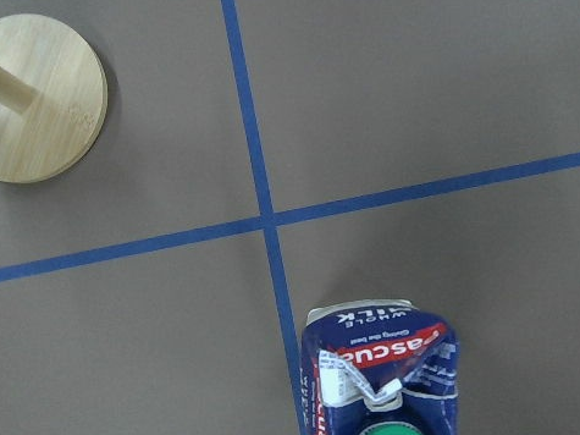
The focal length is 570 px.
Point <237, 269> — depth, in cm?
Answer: 41.8cm
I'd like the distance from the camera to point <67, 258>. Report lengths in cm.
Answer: 42.7cm
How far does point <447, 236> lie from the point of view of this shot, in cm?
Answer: 41.1cm
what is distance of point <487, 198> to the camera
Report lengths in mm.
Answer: 412mm
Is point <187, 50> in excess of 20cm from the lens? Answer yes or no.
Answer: yes
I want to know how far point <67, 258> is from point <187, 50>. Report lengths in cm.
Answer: 18.1cm
